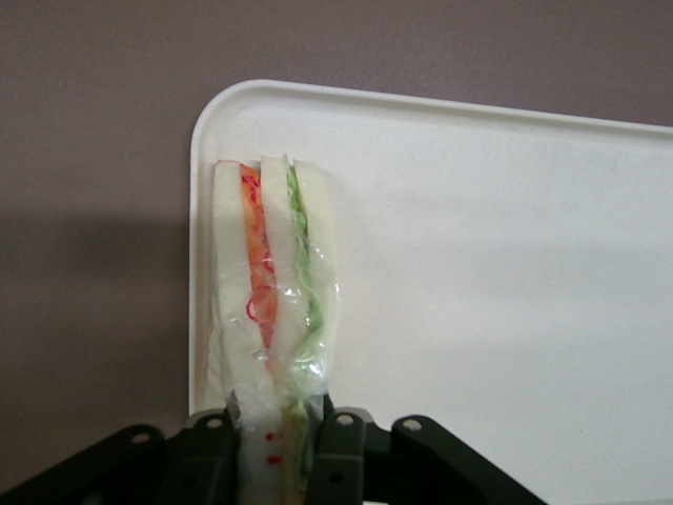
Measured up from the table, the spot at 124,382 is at 0 centimeters.
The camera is 21 centimeters above the table.
